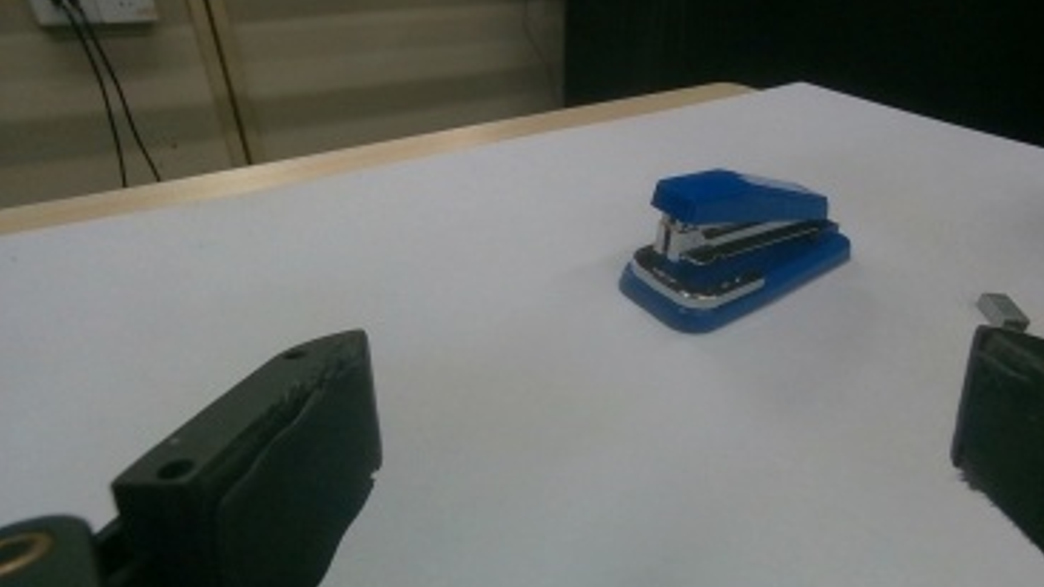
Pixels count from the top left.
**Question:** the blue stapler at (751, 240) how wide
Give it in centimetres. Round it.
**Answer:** about 7cm

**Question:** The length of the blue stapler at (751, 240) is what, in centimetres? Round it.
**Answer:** about 11cm

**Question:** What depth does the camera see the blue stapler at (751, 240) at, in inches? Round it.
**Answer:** about 12in

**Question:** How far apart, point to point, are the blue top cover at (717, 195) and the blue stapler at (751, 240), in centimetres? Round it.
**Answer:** about 4cm

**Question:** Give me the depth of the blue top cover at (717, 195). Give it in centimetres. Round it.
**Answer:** about 27cm

